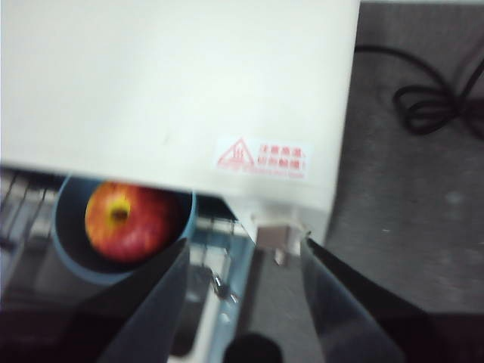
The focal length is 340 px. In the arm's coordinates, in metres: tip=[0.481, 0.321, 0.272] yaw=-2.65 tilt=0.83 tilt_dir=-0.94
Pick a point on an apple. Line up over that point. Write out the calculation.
Apple: pixel (130, 219)
Where the gripper would land: (280, 308)
Error right in the image ≈ -0.104 m
Error up in the image ≈ 0.050 m
Image right, in the arm's axes = (cos(yaw), sin(yaw)) = (cos(-2.65), sin(-2.65)) = (-0.882, -0.472)
Image up, in the arm's axes = (-sin(yaw), cos(yaw)) = (0.472, -0.882)
Move = error right · image right + error up · image up = -0.104 · (-0.882, -0.472) + 0.050 · (0.472, -0.882) = (0.115, 0.005) m
New position = tip + move = (0.481, 0.321) + (0.115, 0.005) = (0.596, 0.326) m
Length of the move = √(0.115² + 0.005²) = 0.115 m
Already lined up (within 0.02 m)? 0.115 ≥ 0.02, so no
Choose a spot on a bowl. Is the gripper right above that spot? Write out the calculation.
Bowl: pixel (76, 257)
Where the gripper would land: (280, 308)
Error right in the image ≈ -0.147 m
Error up in the image ≈ 0.024 m
Image right, in the arm's axes = (cos(yaw), sin(yaw)) = (cos(-2.65), sin(-2.65)) = (-0.882, -0.472)
Image up, in the arm's axes = (-sin(yaw), cos(yaw)) = (0.472, -0.882)
Move = error right · image right + error up · image up = -0.147 · (-0.882, -0.472) + 0.024 · (0.472, -0.882) = (0.141, 0.048) m
New position = tip + move = (0.481, 0.321) + (0.141, 0.048) = (0.622, 0.369) m
Length of the move = √(0.141² + 0.048²) = 0.149 m
Lined up (within 0.02 m)? 0.149 ≥ 0.02, so no
